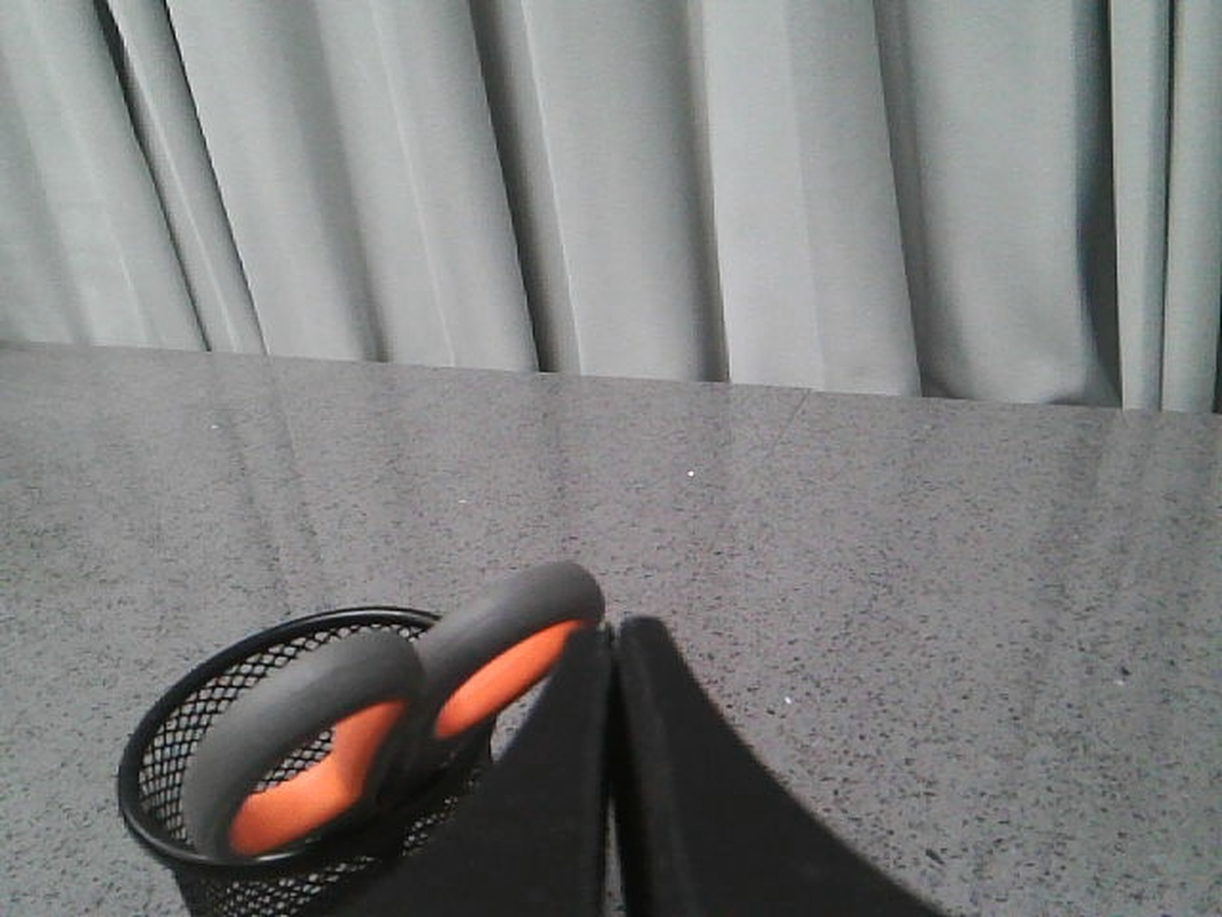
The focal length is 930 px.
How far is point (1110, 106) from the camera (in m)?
0.552
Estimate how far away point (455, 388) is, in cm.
71.0
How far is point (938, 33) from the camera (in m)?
0.575
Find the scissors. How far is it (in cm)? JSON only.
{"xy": [401, 705], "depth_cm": 15.9}
